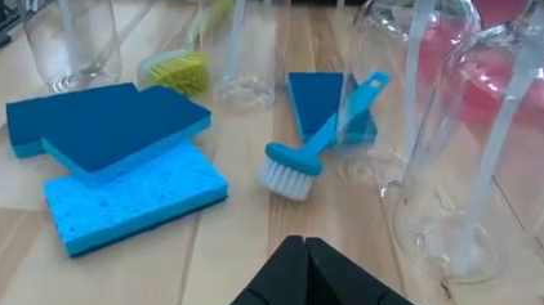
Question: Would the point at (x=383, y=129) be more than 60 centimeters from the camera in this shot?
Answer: no

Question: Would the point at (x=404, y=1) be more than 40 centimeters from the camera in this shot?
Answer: no

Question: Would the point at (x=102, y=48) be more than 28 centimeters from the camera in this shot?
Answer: yes

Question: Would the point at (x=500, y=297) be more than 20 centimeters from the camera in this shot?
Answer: yes

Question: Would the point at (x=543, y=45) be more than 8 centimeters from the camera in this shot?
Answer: yes

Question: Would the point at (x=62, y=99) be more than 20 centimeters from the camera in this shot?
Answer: yes

